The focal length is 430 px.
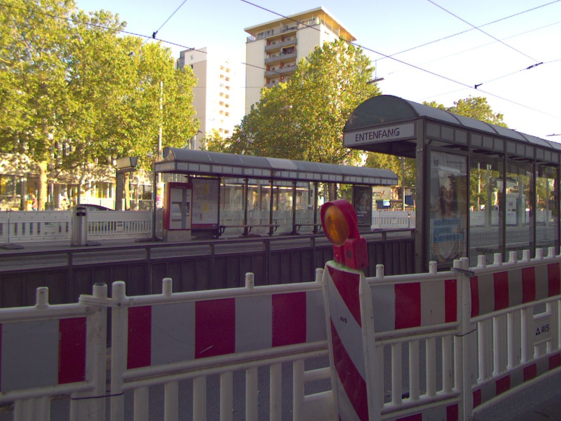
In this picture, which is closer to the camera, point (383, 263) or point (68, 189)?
point (383, 263)

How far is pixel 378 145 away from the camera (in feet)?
28.6

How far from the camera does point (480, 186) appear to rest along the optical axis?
26.5ft

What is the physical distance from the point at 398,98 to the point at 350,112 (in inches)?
37.4

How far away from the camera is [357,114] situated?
7.63 m

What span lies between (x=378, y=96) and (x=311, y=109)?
116ft

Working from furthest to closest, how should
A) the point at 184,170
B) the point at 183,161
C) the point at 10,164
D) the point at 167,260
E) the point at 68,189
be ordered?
1. the point at 68,189
2. the point at 10,164
3. the point at 184,170
4. the point at 183,161
5. the point at 167,260

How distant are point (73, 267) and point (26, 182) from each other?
42.2 meters

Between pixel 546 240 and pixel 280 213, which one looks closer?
pixel 546 240

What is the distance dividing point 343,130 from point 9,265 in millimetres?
7710

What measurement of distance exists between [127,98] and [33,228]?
25.1 meters

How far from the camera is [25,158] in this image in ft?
104

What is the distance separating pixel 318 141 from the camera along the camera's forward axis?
42.6 meters

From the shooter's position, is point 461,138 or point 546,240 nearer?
point 546,240

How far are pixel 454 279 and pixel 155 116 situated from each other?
2959cm

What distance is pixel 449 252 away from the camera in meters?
7.32

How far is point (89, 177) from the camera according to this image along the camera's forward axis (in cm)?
4585

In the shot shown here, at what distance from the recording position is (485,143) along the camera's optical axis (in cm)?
807

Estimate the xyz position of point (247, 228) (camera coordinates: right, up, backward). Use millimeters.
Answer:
(-1390, -710, -17509)

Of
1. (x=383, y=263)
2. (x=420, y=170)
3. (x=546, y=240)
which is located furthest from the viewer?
(x=420, y=170)

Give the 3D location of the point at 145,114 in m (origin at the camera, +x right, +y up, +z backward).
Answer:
(-10.47, 7.09, -31.99)

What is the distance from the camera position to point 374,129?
287 inches

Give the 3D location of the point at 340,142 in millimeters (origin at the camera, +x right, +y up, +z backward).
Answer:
(1085, 1204, -7886)
